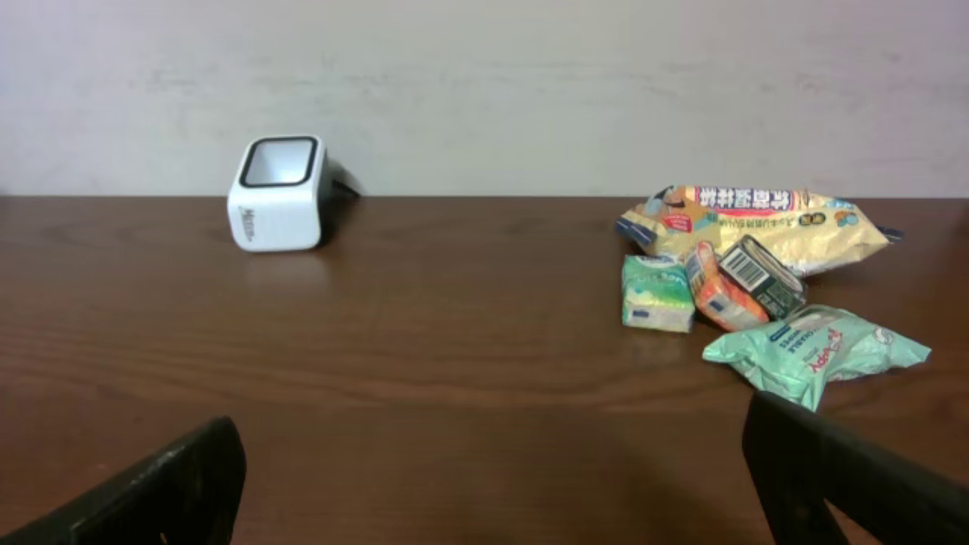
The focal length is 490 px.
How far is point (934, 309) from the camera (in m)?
0.408
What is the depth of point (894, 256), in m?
0.483
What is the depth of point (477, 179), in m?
0.600
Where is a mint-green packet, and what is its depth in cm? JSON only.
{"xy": [657, 297], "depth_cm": 38.1}
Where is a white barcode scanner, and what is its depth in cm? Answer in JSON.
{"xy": [280, 186], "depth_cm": 47.9}
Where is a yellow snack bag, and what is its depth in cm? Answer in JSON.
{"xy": [812, 227], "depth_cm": 40.6}
